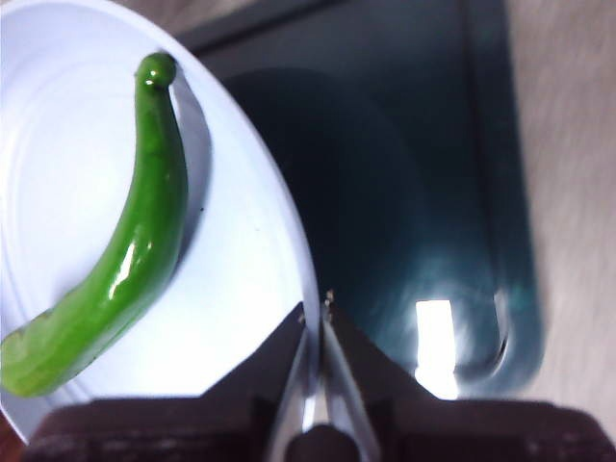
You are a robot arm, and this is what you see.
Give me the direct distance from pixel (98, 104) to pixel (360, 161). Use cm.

10.3 cm.

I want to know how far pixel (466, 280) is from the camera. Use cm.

16.5 cm.

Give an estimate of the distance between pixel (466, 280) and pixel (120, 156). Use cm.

14.1 cm.

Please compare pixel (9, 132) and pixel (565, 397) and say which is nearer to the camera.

Pixel (565, 397).

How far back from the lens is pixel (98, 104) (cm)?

16.7 cm.

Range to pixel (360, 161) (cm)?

17.5 cm.

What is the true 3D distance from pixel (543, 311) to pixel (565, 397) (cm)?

3.4 cm.

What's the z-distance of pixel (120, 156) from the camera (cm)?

16.9 cm.

